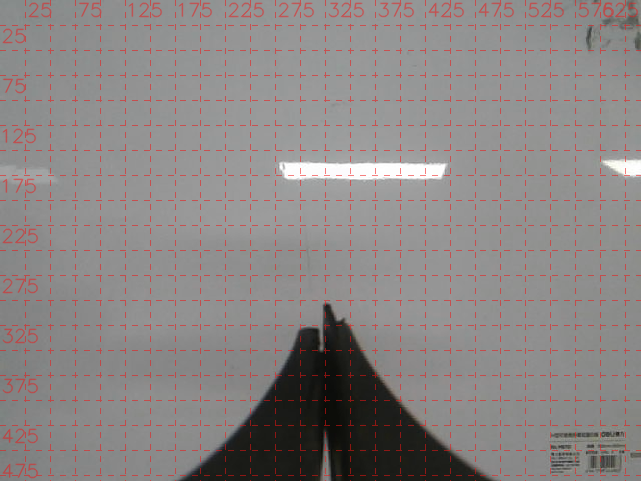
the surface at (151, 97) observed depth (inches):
12.2
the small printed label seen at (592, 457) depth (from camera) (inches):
13.2
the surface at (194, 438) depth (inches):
12.9
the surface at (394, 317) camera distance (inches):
12.5
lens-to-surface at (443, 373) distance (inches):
12.7
